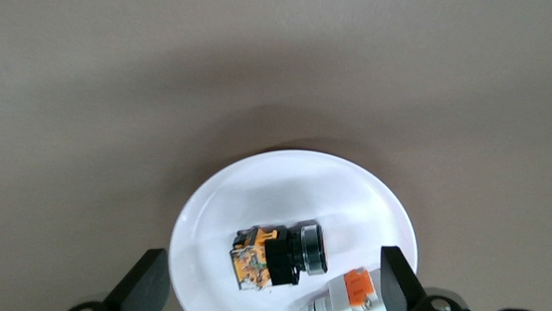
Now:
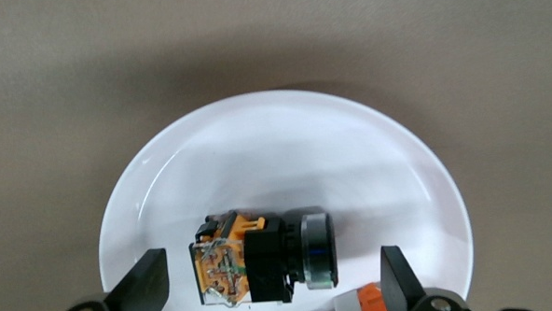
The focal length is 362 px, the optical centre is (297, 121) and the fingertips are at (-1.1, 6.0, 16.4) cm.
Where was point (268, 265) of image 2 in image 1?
[281, 261]
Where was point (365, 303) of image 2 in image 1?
[348, 283]
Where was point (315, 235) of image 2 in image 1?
[310, 240]
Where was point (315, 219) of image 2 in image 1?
[310, 229]
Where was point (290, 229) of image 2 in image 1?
[294, 236]
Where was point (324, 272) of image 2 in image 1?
[318, 263]
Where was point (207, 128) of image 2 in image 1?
[234, 175]
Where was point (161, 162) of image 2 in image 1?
[205, 199]
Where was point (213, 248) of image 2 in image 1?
[245, 253]
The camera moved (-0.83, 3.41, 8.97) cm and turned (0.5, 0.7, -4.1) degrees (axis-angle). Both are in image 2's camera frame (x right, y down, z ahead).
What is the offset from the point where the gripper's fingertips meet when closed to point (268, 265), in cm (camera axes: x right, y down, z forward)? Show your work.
Same point in image 1: (281, 261)
Lens distortion: small
Corrected for the turn = (281, 261) rotated by (-0.5, -0.7, 4.1) degrees = (266, 263)
Shift in x = 266 - 268 = -2 px, too small to triangulate
Estimated depth: about 16.5 cm
Right of the camera = (x - centre x) * depth / focal length = (268 - 297) * 16.5 / 362 = -1.3 cm
Down from the camera = (y - centre y) * depth / focal length = (265 - 121) * 16.5 / 362 = 6.6 cm
Offset = (right, down, depth) - fingertips = (-1.3, 6.6, 16.5) - (-1.1, 6.0, 16.4) = (-0.2, 0.6, 0.1) cm
Between the fingers? yes
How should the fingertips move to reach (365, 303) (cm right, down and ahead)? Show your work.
Same point in image 1: (348, 283)
Lens distortion: small
Corrected for the turn = (348, 283) rotated by (-0.5, -0.7, 4.1) degrees = (332, 290)
Shift in x = 332 - 365 = -33 px
Pixels from centre = 332 - 297 = 35 px
Depth = (focal length * move right - pixels from centre * move ahead) / shift = (362 * (-0.83) - 35 * 8.97) / (-33) = (-300.46 - 313.95) / (-33) = -614.41 / (-33) = 18.6 cm
Right of the camera = (x - centre x) * depth / focal length = (365 - 297) * 18.6 / 362 = 3.5 cm
Down from the camera = (y - centre y) * depth / focal length = (303 - 121) * 18.6 / 362 = 9.4 cm
Offset = (right, down, depth) - fingertips = (3.5, 9.4, 18.6) - (-1.1, 6.0, 16.4) = (4.6, 3.4, 2.2) cm
Between the fingers? no
